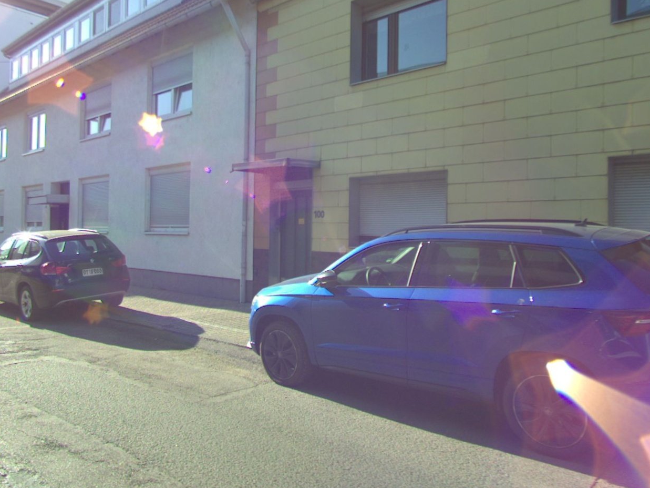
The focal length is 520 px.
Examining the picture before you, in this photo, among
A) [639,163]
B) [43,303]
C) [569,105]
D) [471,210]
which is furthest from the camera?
[43,303]

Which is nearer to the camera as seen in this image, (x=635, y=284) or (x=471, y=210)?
(x=635, y=284)

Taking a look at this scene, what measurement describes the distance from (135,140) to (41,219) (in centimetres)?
624

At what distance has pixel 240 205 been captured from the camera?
10.7 metres

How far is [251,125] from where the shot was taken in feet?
34.7

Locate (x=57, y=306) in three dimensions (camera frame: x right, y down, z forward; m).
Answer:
(-4.57, 1.03, 8.74)

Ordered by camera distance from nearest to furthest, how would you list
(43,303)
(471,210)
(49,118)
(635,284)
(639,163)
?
1. (635,284)
2. (639,163)
3. (471,210)
4. (43,303)
5. (49,118)

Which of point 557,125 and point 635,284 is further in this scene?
point 557,125

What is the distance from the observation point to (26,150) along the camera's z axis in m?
18.7

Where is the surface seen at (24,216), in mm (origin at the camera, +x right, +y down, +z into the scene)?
(-11000, -985, 18573)

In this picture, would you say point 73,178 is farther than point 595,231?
Yes

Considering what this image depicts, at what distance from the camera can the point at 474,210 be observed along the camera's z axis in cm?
746

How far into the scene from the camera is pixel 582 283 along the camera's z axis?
3774 mm

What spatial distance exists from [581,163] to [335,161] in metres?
3.90

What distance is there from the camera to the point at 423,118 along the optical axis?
7984 mm

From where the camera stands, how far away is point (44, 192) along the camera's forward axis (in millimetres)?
17191

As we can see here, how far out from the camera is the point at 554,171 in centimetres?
680

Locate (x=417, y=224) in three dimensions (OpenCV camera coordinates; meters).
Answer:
(1.45, -0.31, 8.39)

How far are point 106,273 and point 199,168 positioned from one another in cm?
336

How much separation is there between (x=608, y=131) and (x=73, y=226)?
47.4 ft

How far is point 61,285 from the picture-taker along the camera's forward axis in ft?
29.2

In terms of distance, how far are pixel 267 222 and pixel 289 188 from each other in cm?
85

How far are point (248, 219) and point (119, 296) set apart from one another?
9.29 ft
